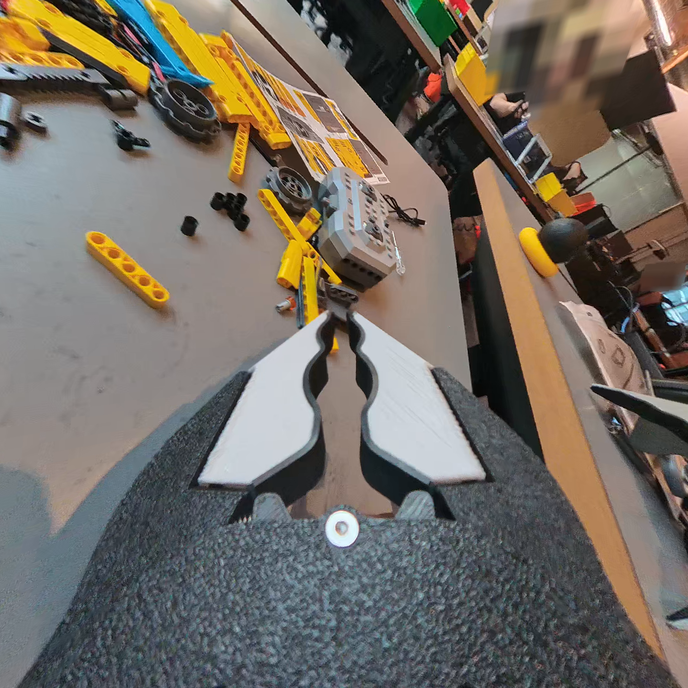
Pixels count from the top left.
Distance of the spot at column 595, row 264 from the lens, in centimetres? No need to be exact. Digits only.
60
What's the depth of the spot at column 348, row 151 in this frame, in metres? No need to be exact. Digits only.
0.34
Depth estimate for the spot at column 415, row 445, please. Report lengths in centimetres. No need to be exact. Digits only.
7
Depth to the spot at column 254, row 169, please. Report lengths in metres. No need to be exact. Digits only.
0.22
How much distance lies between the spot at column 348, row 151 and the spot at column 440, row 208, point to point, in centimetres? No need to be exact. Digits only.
22
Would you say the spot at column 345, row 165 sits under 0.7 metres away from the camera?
Yes.
